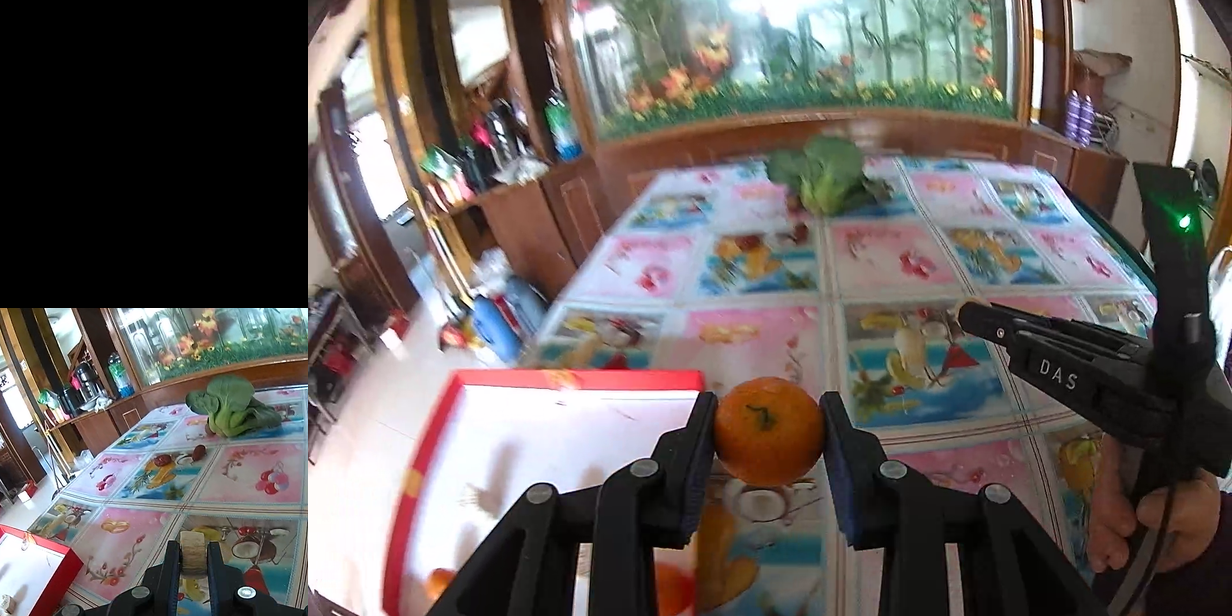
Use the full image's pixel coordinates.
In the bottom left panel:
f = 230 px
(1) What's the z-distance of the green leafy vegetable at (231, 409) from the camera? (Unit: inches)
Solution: 13.7
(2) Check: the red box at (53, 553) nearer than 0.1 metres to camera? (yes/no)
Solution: no
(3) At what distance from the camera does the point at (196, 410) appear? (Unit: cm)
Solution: 41.6
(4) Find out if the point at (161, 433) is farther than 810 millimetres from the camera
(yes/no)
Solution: no
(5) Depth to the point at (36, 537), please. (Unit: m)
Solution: 0.293
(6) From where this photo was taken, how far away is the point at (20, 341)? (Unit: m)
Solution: 1.663
